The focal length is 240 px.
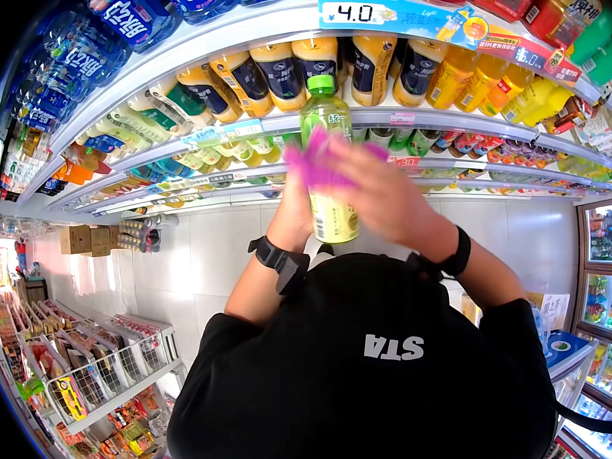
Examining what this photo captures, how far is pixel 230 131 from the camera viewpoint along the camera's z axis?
0.441m

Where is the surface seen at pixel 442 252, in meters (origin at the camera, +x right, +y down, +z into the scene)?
(0.171, 0.030, 0.258)

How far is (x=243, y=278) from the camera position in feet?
1.211

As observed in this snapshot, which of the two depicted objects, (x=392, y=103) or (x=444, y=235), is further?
(x=392, y=103)

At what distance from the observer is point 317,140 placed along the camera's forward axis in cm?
24.4

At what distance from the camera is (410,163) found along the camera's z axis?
63.8 cm

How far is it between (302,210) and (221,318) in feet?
0.715

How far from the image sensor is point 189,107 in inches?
14.17

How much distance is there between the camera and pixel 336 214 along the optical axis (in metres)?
0.281

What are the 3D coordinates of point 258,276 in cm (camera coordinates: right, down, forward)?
(-7.4, 7.1, 35.1)

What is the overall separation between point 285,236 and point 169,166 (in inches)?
23.11

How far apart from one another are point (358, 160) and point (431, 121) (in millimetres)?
292

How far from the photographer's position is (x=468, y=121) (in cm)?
37.0

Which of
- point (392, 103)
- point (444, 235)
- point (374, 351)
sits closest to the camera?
point (374, 351)

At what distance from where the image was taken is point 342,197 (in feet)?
0.792

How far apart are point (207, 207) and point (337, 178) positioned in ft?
4.481

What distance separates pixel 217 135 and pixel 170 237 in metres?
1.398

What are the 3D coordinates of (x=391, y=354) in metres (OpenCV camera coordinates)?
(0.075, 0.113, 0.180)

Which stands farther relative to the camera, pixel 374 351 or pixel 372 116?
pixel 372 116

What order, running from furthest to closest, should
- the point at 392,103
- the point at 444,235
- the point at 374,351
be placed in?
the point at 392,103 → the point at 444,235 → the point at 374,351

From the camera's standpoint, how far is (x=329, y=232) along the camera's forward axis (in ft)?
0.963

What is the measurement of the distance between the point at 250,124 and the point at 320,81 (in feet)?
0.750
